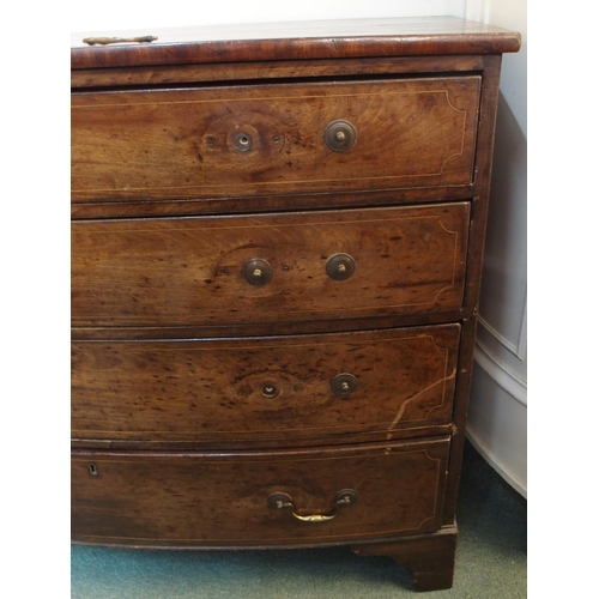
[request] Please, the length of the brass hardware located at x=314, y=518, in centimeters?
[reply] 13.1 cm
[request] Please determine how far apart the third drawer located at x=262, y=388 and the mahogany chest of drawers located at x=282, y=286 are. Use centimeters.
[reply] 15.5 cm
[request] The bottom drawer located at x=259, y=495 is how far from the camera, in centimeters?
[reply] 132.8 cm
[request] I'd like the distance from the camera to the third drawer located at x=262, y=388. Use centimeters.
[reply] 125.9 cm
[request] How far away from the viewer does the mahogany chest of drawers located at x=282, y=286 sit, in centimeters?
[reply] 120.2 cm
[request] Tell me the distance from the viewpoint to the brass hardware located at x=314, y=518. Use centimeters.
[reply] 133.9 cm
